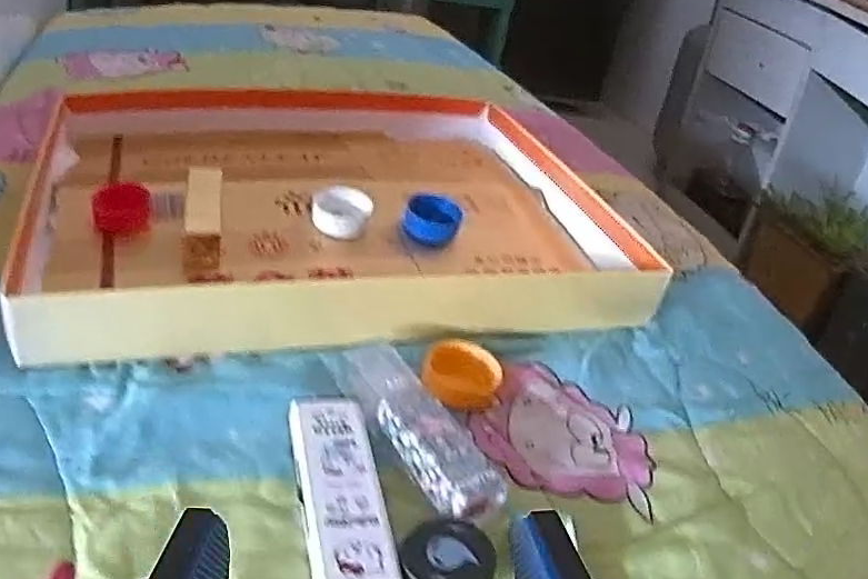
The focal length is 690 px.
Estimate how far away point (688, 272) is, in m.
0.390
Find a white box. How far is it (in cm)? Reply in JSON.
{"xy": [345, 476], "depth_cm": 21.8}
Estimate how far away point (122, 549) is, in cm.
19.2
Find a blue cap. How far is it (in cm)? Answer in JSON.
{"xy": [431, 220], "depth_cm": 36.8}
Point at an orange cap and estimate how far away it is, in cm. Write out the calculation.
Pixel: (461, 372)
Edges: (423, 362), (500, 390)
Size in pixels = √((500 - 423)² + (390 - 362)²) = 82 px
True size ≈ 3.2 cm
Distance = focal length · true size / size in pixels = 690 · 3.2 / 82 = 26.9 cm
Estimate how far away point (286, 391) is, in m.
0.255
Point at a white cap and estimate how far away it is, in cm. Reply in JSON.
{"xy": [341, 211], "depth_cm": 34.4}
